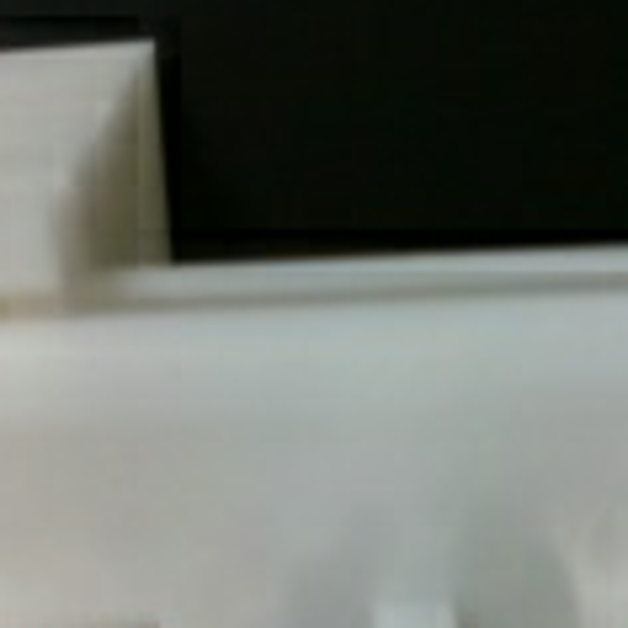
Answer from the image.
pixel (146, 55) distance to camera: 4.9 inches.
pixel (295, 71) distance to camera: 5.0 inches.
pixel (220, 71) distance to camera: 5.0 inches.
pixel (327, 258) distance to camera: 5.3 inches.
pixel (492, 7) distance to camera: 5.0 inches.
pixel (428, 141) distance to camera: 5.1 inches.
